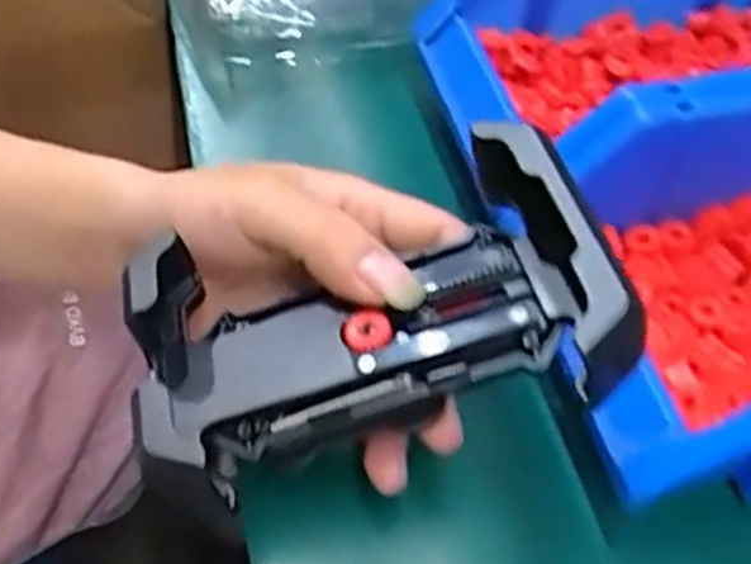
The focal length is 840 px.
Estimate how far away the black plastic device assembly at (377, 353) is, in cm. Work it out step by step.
Edge pixels: (136, 415), (627, 276)
Actual size ~ 15.4 cm
Size in the image = sqrt((627 - 136)**2 + (415 - 276)**2) = 510 px
Depth = focal length * actual size / size in the image = 840 * 15.4 / 510 = 25.4 cm
